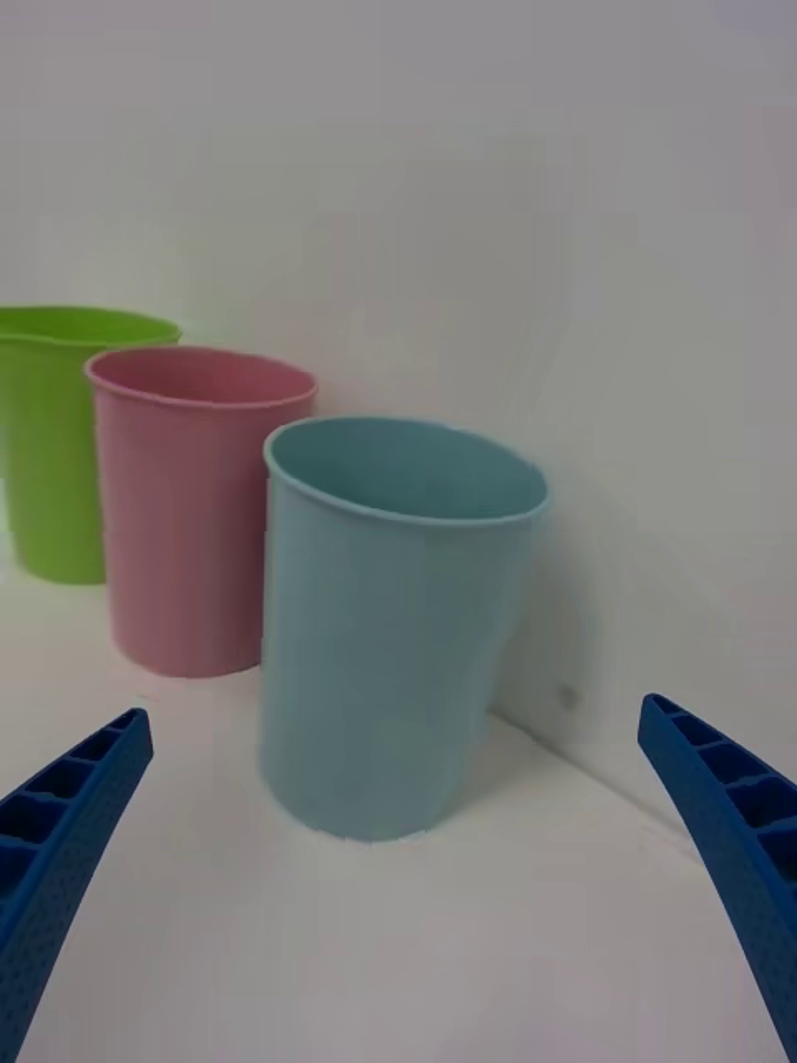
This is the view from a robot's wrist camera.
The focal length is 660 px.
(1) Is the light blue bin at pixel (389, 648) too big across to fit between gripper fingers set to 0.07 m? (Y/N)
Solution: Y
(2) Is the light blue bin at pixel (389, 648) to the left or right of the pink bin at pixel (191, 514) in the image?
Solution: Right
